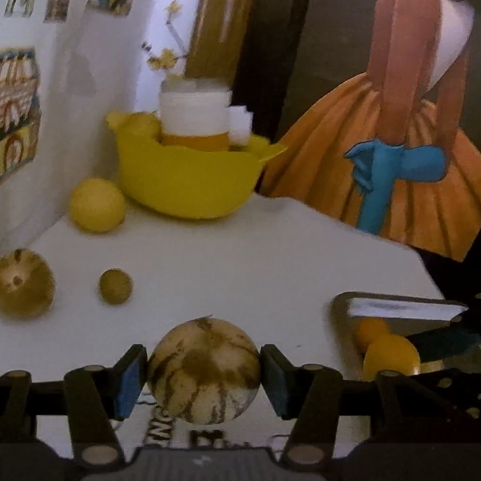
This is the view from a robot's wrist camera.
Rotate this picture by 180°. Which side is the speckled tan fruit at (22, 282) on relative to the striped melon-like fruit at (203, 370), left or right?
right

To find the striped melon-like fruit at (203, 370) in the image after spotting the speckled tan fruit at (22, 282), should I look right or left?
right

For a narrow frame that holds only half the photo, left or right, which half should go in so the small orange at (389, 353) is included?
right

To centre the small orange at (389, 353) in a zoomed-in view, which direction should the image itself be dragged, left or right?
left

